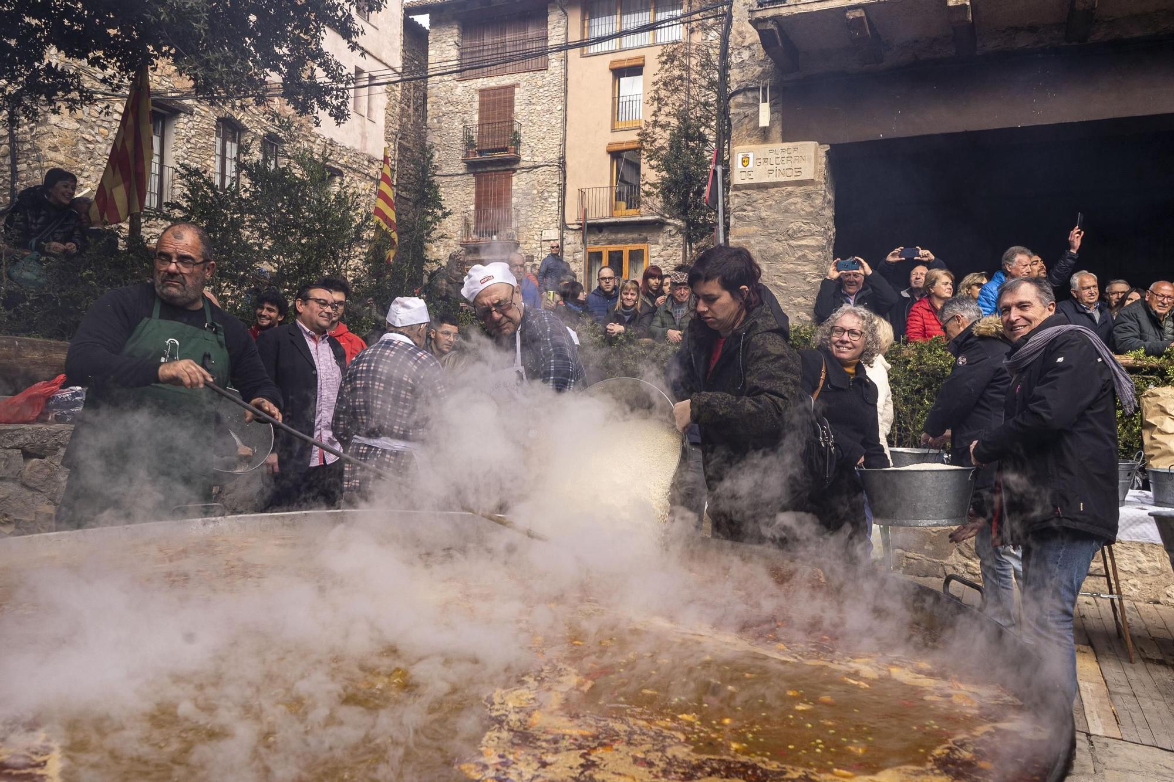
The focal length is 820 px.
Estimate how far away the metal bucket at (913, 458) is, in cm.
424.2
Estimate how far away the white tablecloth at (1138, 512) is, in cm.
426.6
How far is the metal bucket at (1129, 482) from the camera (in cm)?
397.3
